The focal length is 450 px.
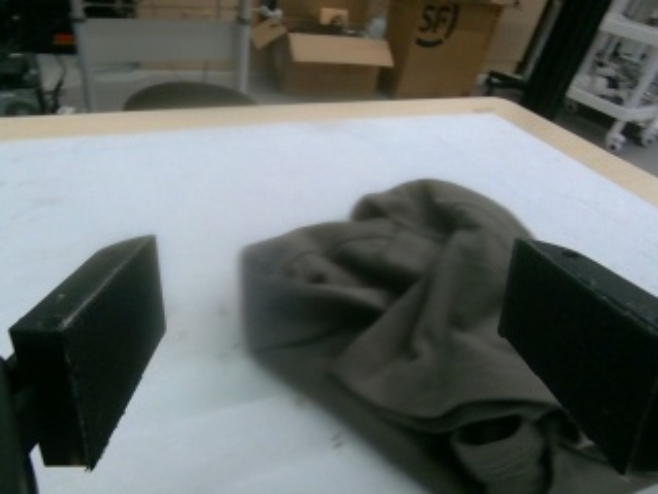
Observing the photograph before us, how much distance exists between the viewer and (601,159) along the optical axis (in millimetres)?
529

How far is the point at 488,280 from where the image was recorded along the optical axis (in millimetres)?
193

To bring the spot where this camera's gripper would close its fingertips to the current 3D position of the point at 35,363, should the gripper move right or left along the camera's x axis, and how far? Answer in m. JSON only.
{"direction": "left", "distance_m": 0.042}

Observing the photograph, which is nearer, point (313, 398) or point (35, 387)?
point (35, 387)

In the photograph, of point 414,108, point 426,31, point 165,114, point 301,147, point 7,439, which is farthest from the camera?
point 426,31

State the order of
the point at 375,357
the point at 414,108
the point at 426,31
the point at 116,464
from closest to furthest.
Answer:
the point at 116,464, the point at 375,357, the point at 414,108, the point at 426,31

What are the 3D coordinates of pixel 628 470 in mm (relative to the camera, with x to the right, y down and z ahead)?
(46, 35, 73)

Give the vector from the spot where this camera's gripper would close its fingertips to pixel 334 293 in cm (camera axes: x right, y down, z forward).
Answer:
(0.3, 1.3, 8.8)

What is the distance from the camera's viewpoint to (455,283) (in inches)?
7.65

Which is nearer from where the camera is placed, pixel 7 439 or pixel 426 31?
pixel 7 439

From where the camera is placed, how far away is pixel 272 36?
211.5cm

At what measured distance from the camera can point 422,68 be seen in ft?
7.974

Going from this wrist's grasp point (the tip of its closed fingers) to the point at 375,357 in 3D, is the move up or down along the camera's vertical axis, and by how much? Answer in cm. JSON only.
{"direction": "down", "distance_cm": 4.0}

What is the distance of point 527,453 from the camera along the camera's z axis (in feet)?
0.569

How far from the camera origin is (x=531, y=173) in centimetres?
42.3

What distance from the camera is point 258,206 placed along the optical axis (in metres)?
0.306

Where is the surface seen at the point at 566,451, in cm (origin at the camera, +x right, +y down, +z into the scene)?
(8.9, 7.7, 17.6)

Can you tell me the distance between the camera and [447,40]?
238.0cm

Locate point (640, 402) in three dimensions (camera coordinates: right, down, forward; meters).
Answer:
(0.046, 0.023, 0.071)

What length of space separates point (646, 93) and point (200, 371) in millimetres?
2981

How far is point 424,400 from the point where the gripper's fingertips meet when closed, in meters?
0.094

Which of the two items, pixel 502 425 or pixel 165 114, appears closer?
pixel 502 425

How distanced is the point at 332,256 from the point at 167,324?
8.7cm

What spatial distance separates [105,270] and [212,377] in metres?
0.131

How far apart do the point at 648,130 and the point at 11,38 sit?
3295mm

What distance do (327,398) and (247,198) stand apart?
0.531ft

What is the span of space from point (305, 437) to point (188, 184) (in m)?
0.201
